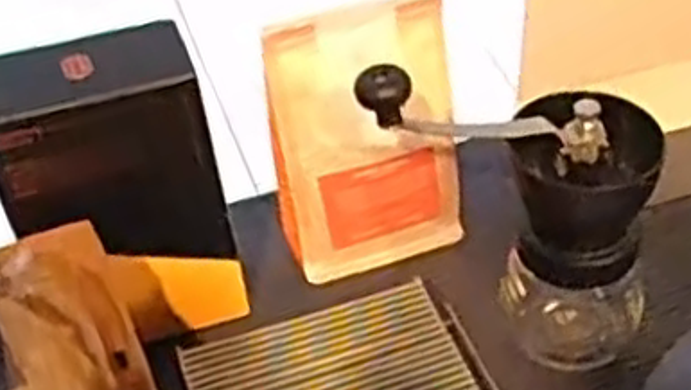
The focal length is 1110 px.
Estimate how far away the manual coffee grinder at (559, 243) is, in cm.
65.9
